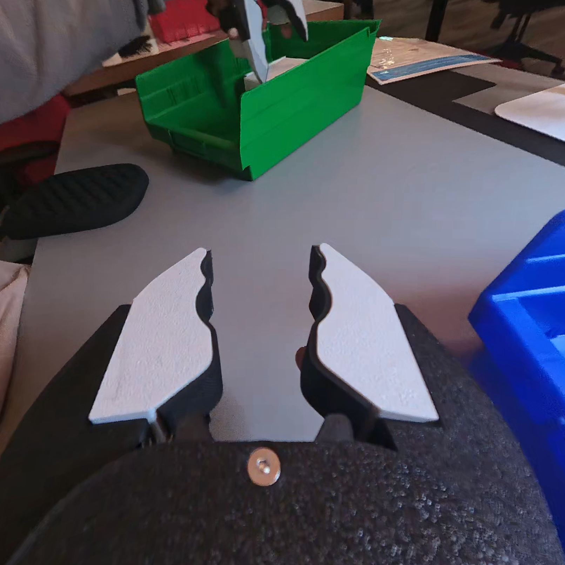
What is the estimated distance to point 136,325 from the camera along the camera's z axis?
8.2cm

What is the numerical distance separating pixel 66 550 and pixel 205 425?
26 millimetres

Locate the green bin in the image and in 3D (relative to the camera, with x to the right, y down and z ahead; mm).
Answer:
[298, 114], at (20, -214, 347)

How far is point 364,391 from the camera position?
0.069 metres

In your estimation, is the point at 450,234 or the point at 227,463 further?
the point at 450,234

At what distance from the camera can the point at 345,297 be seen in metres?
0.097

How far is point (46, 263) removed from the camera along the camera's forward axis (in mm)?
295

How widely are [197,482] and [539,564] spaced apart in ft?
0.174

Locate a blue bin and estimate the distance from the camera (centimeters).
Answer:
[546, 351], 14.3 centimeters

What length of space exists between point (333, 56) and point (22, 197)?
0.447 meters

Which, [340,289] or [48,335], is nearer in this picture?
[340,289]

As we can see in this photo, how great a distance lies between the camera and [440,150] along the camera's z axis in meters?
0.351

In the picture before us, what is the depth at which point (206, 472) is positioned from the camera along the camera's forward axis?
50 mm

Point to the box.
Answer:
(276, 68)

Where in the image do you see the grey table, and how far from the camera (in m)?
(328, 205), 0.308 m

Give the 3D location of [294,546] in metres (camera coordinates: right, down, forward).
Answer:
(0.001, 0.038, 0.043)

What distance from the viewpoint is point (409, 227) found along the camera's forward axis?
0.276 m

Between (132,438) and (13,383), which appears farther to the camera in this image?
(13,383)

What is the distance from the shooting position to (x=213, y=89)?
438 millimetres

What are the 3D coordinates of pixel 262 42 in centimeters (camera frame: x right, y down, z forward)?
(-2.7, -32.1, 35.6)

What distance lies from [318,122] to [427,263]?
0.869 feet
